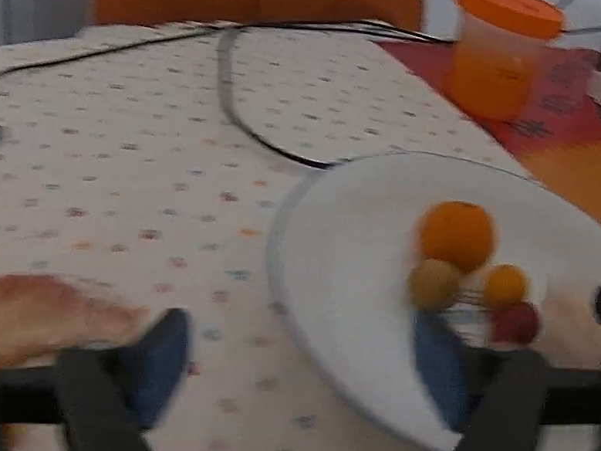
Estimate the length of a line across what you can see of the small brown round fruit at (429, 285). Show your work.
Real span: about 2.5 cm
Edge pixels: (408, 285), (460, 285)
Span in the image = 460 - 408 = 52 px
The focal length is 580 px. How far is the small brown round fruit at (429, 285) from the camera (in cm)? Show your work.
Depth = focal length * real span / span in the image = 580 * 2.5 / 52 = 27.9 cm
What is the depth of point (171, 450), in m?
0.20
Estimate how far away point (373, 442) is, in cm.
21.3
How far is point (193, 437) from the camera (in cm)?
20.1
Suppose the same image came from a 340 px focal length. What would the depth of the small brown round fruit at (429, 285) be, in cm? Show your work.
Depth = focal length * real span / span in the image = 340 * 2.5 / 52 = 16.3 cm
